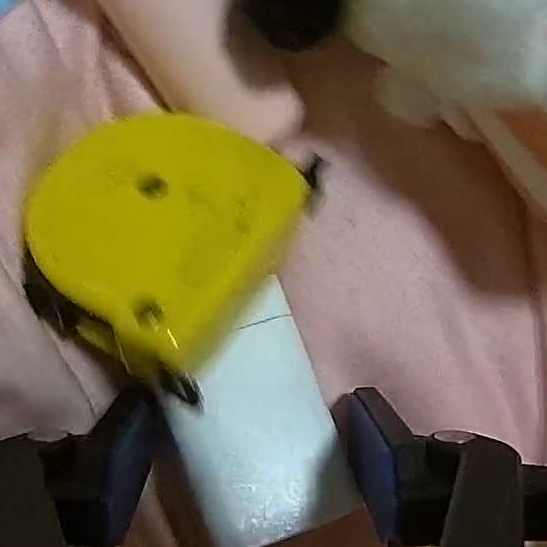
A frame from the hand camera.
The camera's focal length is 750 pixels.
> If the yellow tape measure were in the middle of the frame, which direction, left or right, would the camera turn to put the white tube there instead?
right
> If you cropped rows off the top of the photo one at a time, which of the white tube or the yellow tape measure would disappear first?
the yellow tape measure
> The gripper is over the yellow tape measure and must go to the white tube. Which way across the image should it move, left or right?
right
